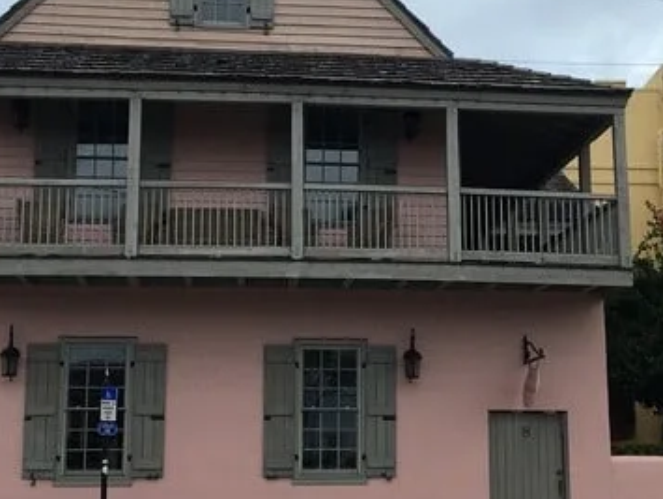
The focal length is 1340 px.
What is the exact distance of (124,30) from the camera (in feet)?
60.0

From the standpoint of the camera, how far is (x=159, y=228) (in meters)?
16.8

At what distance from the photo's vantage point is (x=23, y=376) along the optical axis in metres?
16.3

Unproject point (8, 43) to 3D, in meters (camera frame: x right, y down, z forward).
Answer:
(-4.23, -2.70, 17.73)

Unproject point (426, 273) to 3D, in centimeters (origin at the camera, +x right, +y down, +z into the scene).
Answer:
(115, 29, 1603)

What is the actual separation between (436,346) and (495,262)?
1417 millimetres

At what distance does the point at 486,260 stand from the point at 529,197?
116 centimetres

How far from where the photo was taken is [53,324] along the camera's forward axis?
16.5 m

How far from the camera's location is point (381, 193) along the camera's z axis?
1686 centimetres

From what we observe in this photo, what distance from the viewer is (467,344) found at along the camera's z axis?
55.6 ft

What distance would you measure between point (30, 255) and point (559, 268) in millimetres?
6333

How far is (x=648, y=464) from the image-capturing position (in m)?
16.9

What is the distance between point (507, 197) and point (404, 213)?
1.35m

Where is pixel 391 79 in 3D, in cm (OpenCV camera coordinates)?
(74, -210, 1646)

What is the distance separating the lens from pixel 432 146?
1795 cm

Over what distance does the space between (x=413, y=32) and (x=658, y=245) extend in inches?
261

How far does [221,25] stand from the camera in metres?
18.4

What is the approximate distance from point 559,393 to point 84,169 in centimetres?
678
